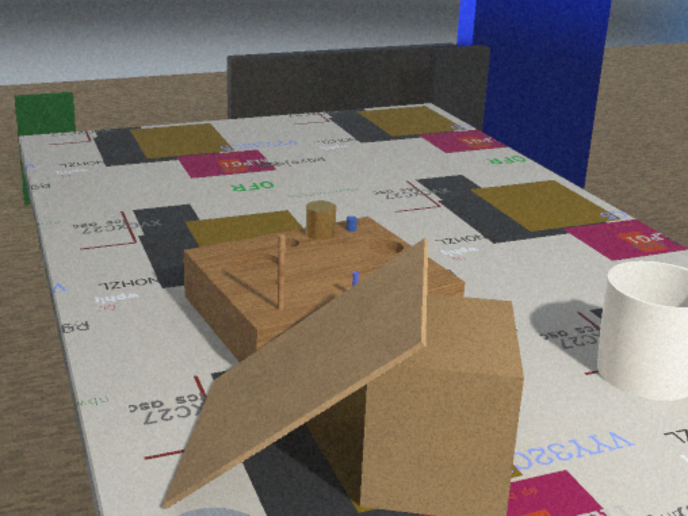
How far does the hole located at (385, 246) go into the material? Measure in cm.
1.1
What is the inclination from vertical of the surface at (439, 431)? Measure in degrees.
0
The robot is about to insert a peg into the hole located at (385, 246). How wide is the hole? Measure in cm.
3.5
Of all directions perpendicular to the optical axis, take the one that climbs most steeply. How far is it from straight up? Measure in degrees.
25
